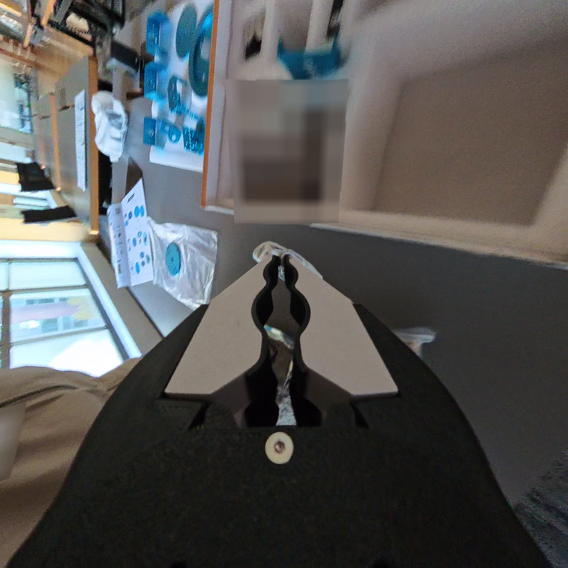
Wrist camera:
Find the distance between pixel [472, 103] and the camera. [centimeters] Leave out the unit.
17.8

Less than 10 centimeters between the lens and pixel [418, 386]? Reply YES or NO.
YES

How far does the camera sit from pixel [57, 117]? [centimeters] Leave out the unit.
175.0

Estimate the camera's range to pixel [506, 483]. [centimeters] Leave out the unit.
18.9

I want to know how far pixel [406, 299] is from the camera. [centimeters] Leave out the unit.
22.9

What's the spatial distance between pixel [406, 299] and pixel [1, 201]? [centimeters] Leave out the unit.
712.3

